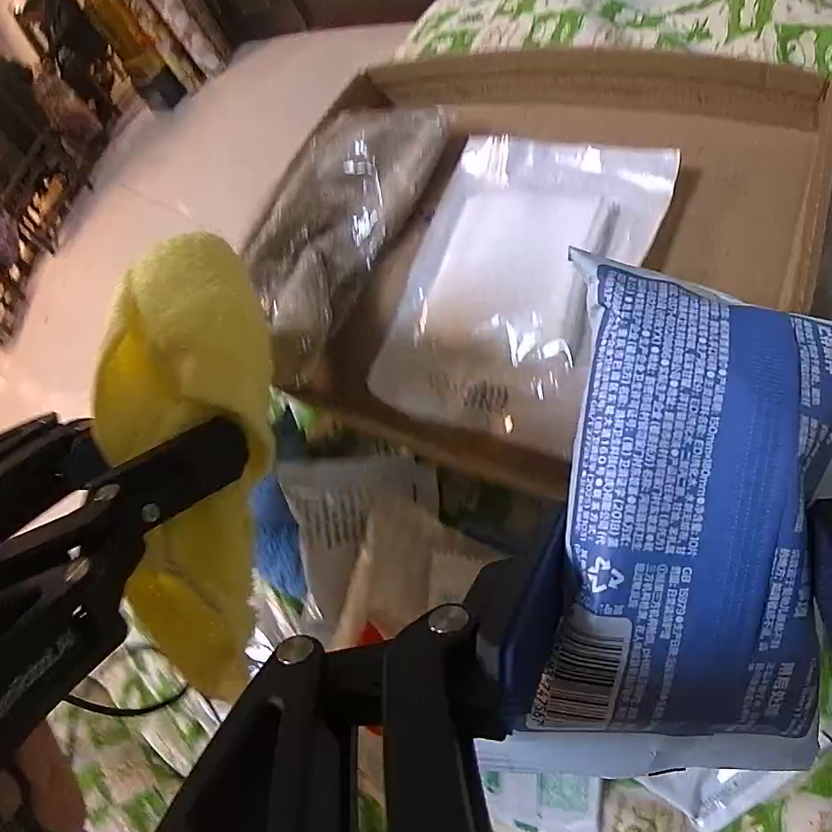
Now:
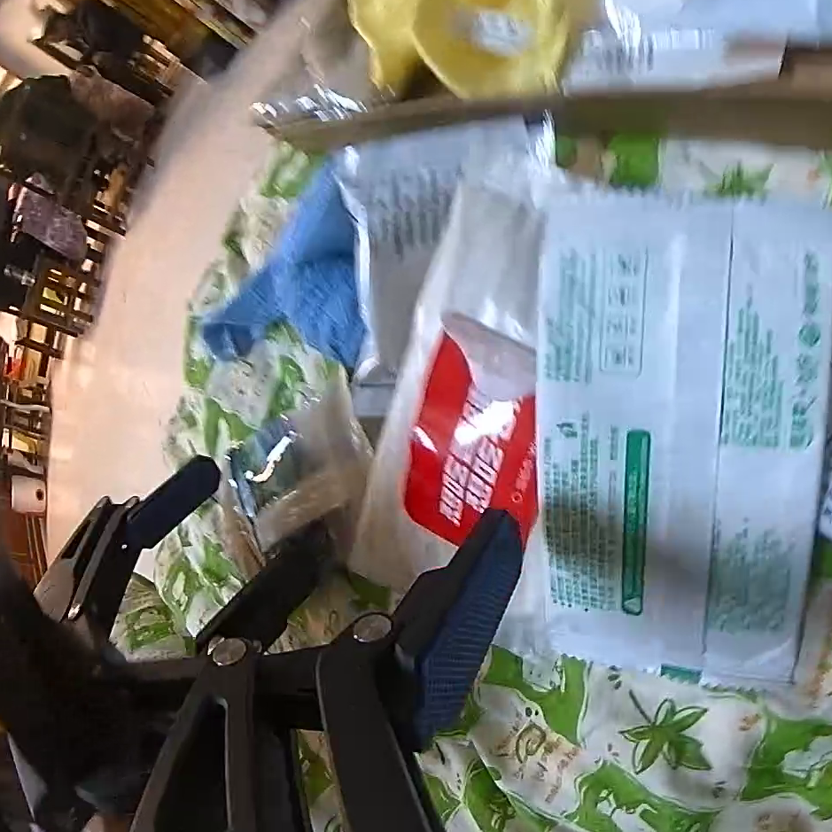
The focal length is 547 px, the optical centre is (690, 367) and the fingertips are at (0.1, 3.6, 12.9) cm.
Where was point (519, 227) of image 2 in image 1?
[412, 559]
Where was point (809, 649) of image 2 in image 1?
[608, 821]
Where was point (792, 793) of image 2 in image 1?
out of view
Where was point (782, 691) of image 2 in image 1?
out of view
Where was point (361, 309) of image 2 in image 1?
[302, 570]
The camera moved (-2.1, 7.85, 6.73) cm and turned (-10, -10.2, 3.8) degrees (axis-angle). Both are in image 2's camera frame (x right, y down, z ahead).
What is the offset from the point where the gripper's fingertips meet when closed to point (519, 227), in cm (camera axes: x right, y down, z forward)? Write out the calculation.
Same point in image 1: (412, 559)
Lens distortion: too large to triangulate
Estimated depth ≈ 13.1 cm
Right of the camera ≈ -4.3 cm
Down from the camera ≈ -3.6 cm
From the fingertips = (right, down, depth) - fingertips = (-4.3, -3.6, 13.1) - (0.1, 3.6, 12.9) = (-4.4, -7.2, 0.2) cm
Between the fingers? no
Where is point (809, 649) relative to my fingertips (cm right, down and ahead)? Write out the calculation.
Same point in image 1: (608, 821)
Lens distortion: too large to triangulate
Estimated depth ≈ 12.2 cm
Right of the camera ≈ 3.0 cm
Down from the camera ≈ 7.1 cm
From the fingertips = (right, down, depth) - fingertips = (3.0, 7.1, 12.2) - (0.1, 3.6, 12.9) = (2.9, 3.5, -0.7) cm
Between the fingers? no
